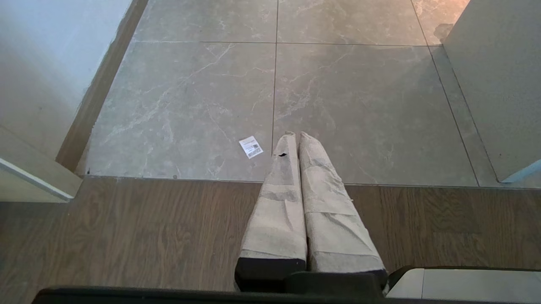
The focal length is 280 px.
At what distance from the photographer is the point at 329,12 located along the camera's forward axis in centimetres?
121.5

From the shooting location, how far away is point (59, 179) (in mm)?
728

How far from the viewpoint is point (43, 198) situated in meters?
0.758

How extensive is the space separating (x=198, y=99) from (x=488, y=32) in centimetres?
96.0

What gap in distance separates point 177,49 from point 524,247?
129.8 centimetres

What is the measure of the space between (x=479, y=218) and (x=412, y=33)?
2.596 ft

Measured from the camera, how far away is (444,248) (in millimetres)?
719

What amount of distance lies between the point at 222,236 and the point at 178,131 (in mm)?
383

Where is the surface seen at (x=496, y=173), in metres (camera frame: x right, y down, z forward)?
(0.682, 0.046, 0.814)

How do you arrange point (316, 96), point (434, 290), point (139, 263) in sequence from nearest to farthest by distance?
point (434, 290) < point (139, 263) < point (316, 96)

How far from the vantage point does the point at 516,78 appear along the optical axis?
74.5cm

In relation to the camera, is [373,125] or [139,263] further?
[373,125]

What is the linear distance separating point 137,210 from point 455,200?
2.967 ft

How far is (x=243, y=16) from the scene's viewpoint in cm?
120.8

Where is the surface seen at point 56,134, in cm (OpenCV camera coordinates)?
(-60.0, -6.9, 77.0)

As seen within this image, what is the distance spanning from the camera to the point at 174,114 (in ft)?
3.079

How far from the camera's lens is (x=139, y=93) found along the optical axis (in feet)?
3.230

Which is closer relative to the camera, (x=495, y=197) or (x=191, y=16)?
(x=495, y=197)

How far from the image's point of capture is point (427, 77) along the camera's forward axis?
1017 mm

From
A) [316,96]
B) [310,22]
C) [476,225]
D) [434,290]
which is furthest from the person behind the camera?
[310,22]

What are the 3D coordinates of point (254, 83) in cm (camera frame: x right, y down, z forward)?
(-5.5, -27.5, 100.8)

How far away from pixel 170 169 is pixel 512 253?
96.5cm

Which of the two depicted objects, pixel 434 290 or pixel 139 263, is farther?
pixel 139 263
